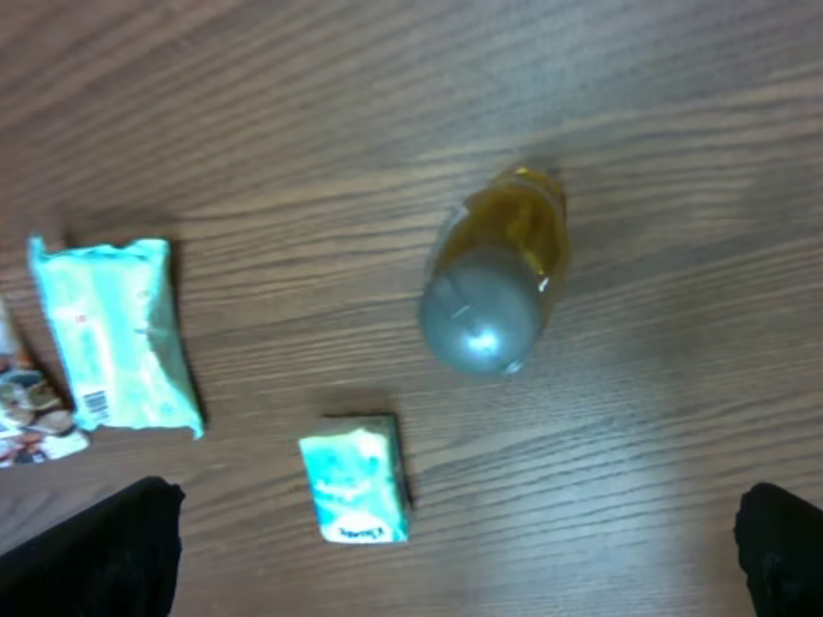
Q: If the teal packet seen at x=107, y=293 stays put, does the bottle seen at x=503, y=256 need a nudge closer to the camera or farther from the camera to meet it?
A: Farther.
Q: are your jaws left of the teal packet?
A: No.
Q: in the frame, does the teal packet sit left or right of the bottle?
A: Left.
